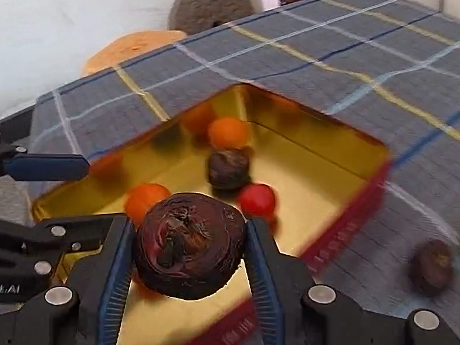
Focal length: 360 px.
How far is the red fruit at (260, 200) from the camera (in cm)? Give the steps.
True size ≈ 2.9 cm
Edge pixels: (239, 195), (276, 205)
Apparent size = √((276 − 239)² + (205 − 195)²) = 38 px
Distance from the camera = focal length × true size / apparent size = 360 × 2.9 / 38 = 27.5 cm
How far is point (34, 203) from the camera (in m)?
0.273
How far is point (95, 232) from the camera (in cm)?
17.9
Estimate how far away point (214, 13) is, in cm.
173.7
